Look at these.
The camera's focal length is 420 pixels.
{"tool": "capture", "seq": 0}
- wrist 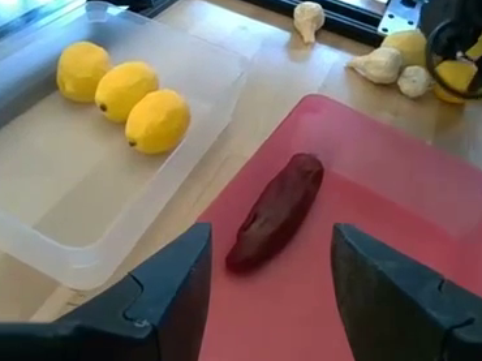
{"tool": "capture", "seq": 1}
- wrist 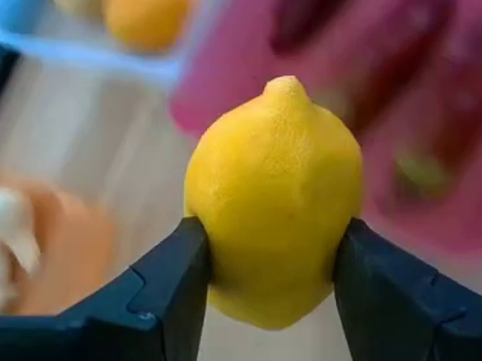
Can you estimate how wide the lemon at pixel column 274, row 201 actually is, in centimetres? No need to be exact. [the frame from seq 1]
4 cm
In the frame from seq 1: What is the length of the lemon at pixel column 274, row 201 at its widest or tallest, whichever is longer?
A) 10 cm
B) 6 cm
B) 6 cm
